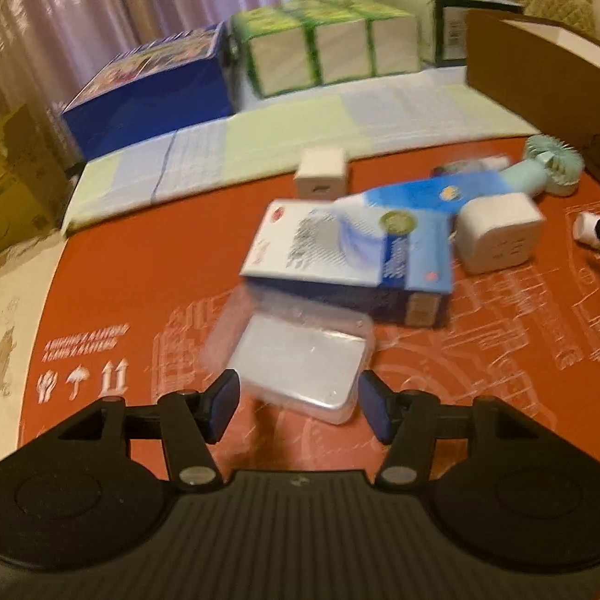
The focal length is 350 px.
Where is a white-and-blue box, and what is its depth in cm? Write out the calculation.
Location: (383, 263)
Endpoints: (248, 253), (451, 271)
Span in pixels = sqrt((451 - 248)^2 + (271 - 253)^2) = 204 px
Physical span: about 11.6 cm
Depth = focal length * physical span / span in pixels = 350 * 11.6 / 204 = 19.9 cm
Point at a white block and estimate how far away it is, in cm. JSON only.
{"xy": [498, 230], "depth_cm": 17.9}
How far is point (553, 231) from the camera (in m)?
0.224
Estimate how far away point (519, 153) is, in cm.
28.7
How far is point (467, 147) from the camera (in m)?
0.299
